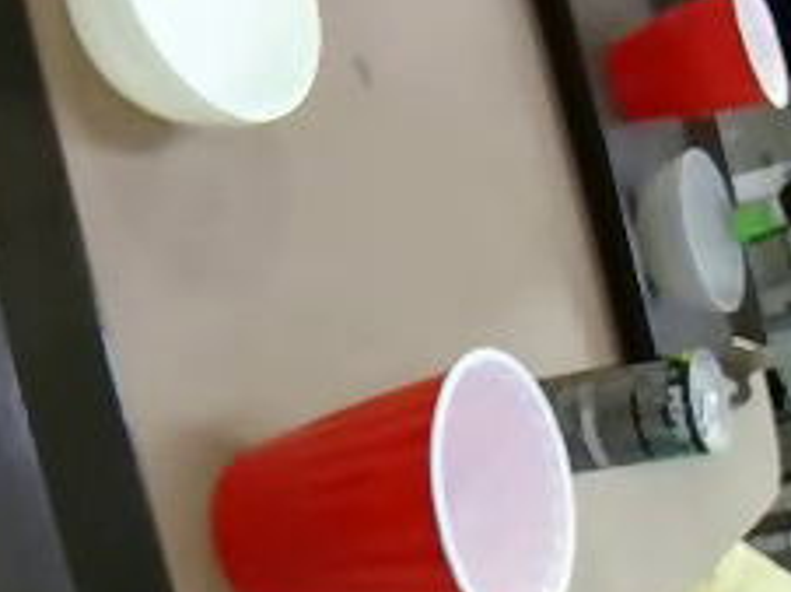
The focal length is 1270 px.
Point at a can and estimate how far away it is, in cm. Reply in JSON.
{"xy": [638, 411], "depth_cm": 59.0}
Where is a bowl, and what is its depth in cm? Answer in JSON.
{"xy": [194, 15], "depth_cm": 41.6}
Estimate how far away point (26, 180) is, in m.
0.38
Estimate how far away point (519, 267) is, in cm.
70.9
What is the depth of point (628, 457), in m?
0.61
